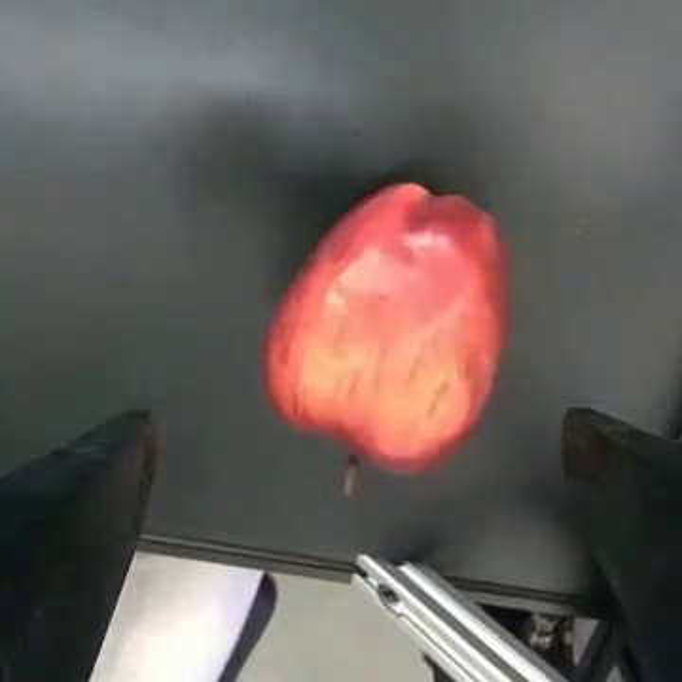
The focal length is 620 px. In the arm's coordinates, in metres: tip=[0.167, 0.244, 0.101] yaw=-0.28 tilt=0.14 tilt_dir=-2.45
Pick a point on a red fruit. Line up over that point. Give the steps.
Red fruit: at (389, 324)
Where the gripper would land: (375, 331)
Error right in the picture ≈ 0.004 m
Error up in the picture ≈ 0.001 m
Picture right, in the arm's axes = (cos(yaw), sin(yaw)) = (cos(-0.28), sin(-0.28)) = (0.961, -0.276)
Picture up, in the arm's axes = (-sin(yaw), cos(yaw)) = (0.276, 0.961)
Move = error right × picture right + error up × picture up = 0.004 × (0.961, -0.276) + 0.001 × (0.276, 0.961) = (0.004, 0.000) m
New position = tip + move = (0.167, 0.244) + (0.004, 0.000) = (0.171, 0.244) m
Distance to move = √(0.004² + 0.000²) = 0.004 m
Lined up already (within 0.02 m)? 0.004 < 0.02, so yes
